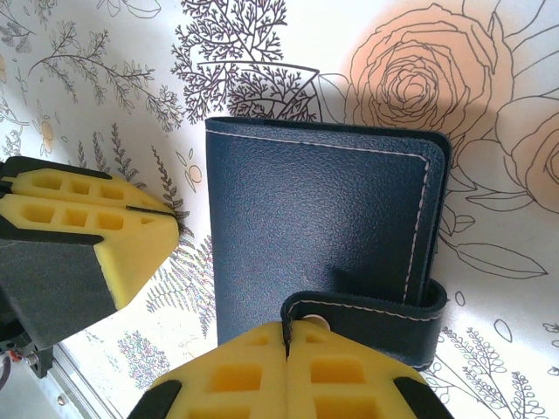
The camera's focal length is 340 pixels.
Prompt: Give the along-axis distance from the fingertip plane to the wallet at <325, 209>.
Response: Around 0.6 in to go.

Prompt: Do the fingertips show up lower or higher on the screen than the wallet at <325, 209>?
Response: The fingertips are lower in the picture.

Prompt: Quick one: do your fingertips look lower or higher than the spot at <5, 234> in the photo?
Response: In the photo, the fingertips appear lower than the spot at <5, 234>.

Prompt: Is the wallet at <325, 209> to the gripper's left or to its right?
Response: Should be right.

